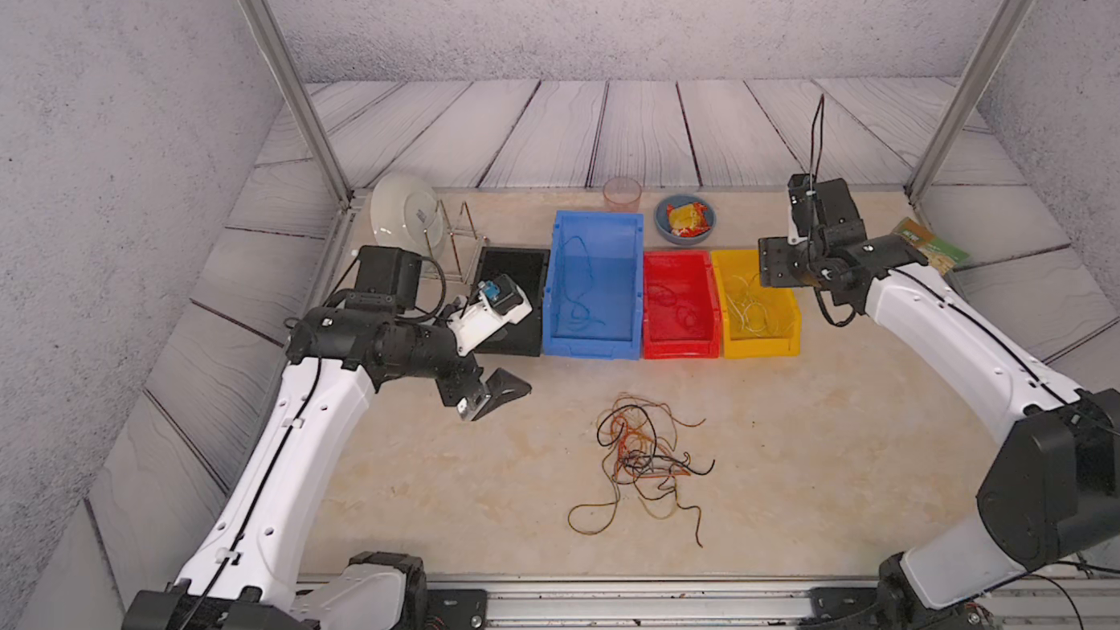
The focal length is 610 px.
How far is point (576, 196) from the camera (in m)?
1.234
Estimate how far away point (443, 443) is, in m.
0.898
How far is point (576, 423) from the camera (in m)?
0.929
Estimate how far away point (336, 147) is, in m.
1.190
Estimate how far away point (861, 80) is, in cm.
108.2
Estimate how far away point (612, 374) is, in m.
0.970
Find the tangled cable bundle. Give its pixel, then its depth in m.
(637, 435), 0.882 m
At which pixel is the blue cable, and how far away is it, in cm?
(589, 262), 110.9 cm
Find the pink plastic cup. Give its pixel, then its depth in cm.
(625, 195), 115.3 cm
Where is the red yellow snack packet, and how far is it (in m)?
(688, 219), 1.133 m
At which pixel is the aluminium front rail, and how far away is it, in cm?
(737, 623), 75.6 cm
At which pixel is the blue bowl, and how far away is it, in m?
(676, 200), 1.162 m
